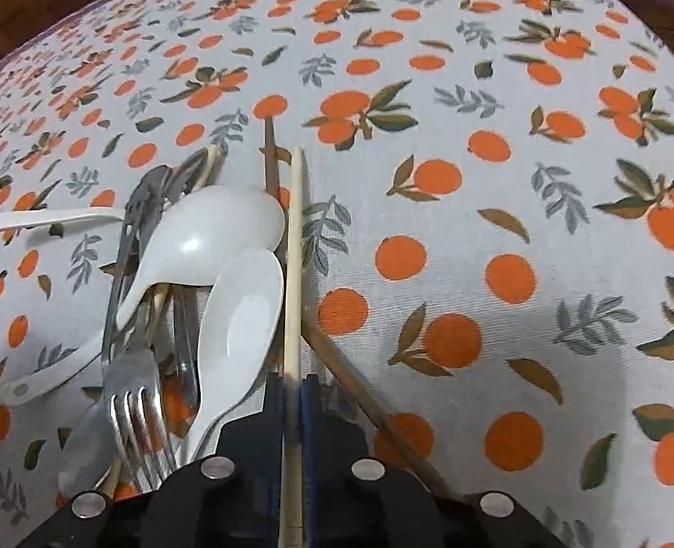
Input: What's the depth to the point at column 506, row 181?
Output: 17 cm
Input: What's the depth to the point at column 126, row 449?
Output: 13 cm
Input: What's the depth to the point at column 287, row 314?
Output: 15 cm
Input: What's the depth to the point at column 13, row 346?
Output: 18 cm
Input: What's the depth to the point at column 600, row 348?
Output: 13 cm
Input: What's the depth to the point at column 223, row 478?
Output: 7 cm
